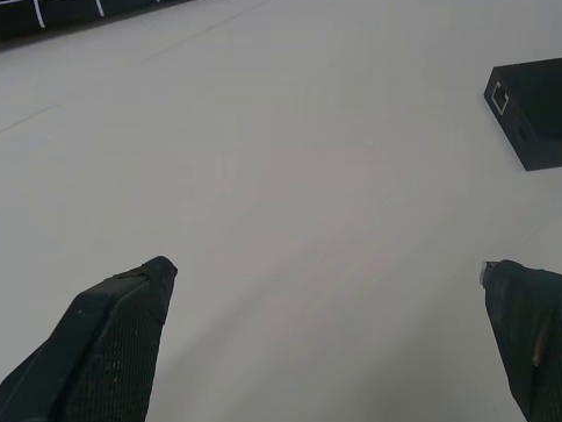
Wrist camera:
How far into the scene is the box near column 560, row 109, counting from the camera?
8.1 inches.
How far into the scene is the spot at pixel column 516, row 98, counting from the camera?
8.4 inches.
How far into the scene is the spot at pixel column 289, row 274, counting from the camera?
7.3 inches.
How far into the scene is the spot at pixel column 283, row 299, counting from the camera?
7.0 inches.
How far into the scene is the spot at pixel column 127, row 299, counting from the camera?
3.0 inches.
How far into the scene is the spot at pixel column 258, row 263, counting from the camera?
7.5 inches.
